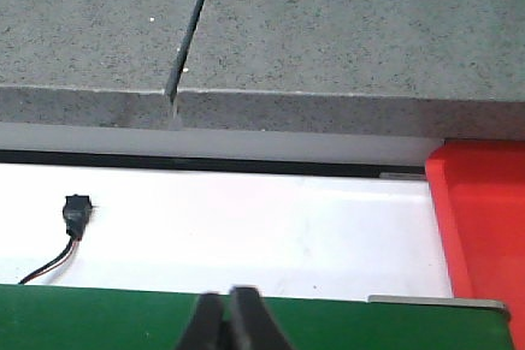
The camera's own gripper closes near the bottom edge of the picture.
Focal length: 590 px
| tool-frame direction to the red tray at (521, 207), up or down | Down. |
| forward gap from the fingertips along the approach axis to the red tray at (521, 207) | 349 mm. |
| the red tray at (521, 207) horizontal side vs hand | Right. |
